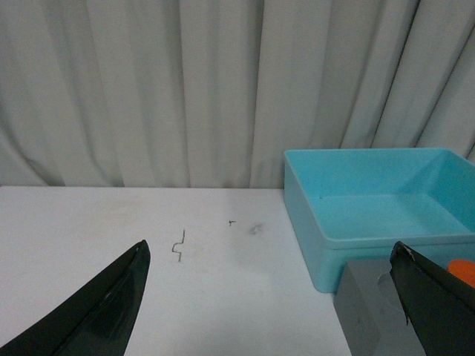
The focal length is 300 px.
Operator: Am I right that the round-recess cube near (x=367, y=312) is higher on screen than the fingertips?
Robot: No.
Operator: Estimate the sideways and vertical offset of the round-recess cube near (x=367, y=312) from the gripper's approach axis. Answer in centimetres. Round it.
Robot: Move 12 centimetres right and 18 centimetres down.
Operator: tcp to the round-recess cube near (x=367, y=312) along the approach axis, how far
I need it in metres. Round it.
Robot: 0.10 metres more.
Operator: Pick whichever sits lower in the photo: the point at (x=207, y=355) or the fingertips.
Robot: In the photo, the point at (x=207, y=355) appears lower than the fingertips.
